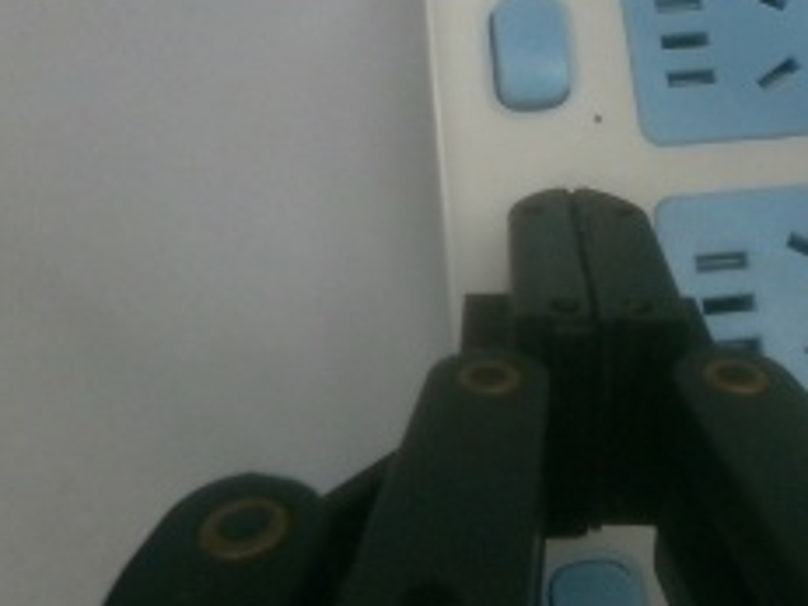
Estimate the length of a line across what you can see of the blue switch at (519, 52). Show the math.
Real size ≈ 1.2 cm
Opposite edges: (491, 52), (568, 52)
Size in pixels = 568 - 491 = 77 px
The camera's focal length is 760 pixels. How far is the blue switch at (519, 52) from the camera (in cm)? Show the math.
Depth = focal length × real size / size in pixels = 760 × 1.2 / 77 = 11.8 cm
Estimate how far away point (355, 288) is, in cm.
14.0
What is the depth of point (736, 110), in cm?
12.0
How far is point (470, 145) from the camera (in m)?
0.118
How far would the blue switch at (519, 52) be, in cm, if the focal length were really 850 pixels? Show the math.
Depth = focal length × real size / size in pixels = 850 × 1.2 / 77 = 13.2 cm
